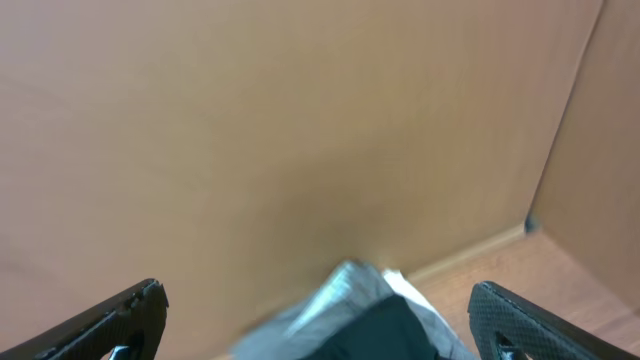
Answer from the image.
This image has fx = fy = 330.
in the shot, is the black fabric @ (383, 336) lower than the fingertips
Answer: Yes.
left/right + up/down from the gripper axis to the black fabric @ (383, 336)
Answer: Right by 85 millimetres; down by 290 millimetres.
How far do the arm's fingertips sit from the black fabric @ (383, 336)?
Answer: Approximately 378 millimetres.
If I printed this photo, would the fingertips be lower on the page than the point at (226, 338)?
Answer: No.
